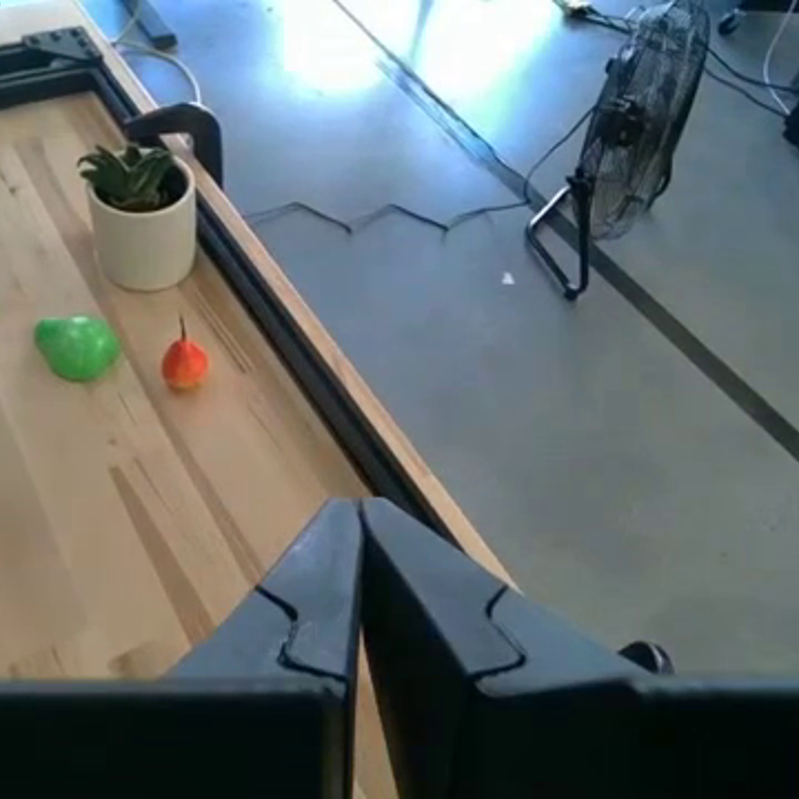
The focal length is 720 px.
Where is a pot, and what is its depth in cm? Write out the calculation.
Position in the image: (143, 240)
Edges: (93, 234), (194, 220)
Apparent size = √((194 − 93)² + (234 − 220)²) = 102 px
True size ≈ 7.3 cm
Distance from the camera = focal length × true size / apparent size = 720 × 7.3 / 102 = 51.5 cm
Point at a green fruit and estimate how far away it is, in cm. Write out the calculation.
Position in the image: (78, 345)
Edges: (38, 348), (118, 348)
Apparent size = 118 − 38 = 80 px
True size ≈ 5.4 cm
Distance from the camera = focal length × true size / apparent size = 720 × 5.4 / 80 = 48.6 cm
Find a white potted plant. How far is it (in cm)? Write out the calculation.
Position in the image: (138, 178)
Edges: (131, 147), (159, 286)
Apparent size = √((159 − 131)² + (286 − 147)²) = 142 px
True size ≈ 10.1 cm
Distance from the camera = focal length × true size / apparent size = 720 × 10.1 / 142 = 51.2 cm
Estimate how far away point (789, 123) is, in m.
2.422
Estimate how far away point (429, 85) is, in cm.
241.1
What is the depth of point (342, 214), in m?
1.969
